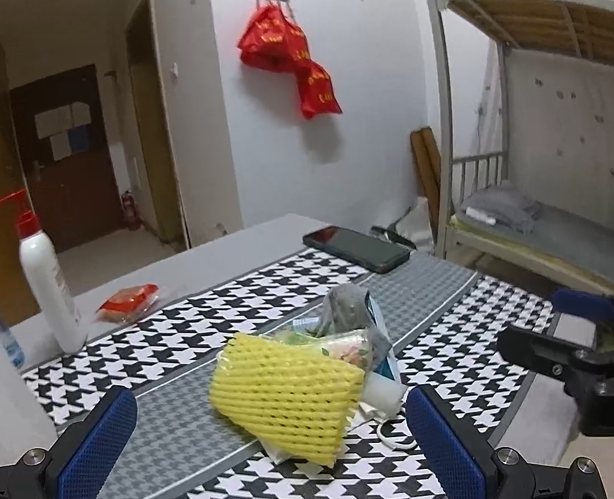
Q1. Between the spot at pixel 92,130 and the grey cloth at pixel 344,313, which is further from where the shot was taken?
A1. the spot at pixel 92,130

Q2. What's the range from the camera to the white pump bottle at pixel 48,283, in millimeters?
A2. about 266 millimeters

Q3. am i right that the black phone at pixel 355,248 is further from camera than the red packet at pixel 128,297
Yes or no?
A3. yes

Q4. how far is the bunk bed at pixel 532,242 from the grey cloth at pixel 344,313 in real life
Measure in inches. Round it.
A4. about 51 inches

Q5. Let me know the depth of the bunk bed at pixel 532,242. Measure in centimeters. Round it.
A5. about 114 centimeters

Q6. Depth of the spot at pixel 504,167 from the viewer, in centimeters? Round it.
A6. about 184 centimeters

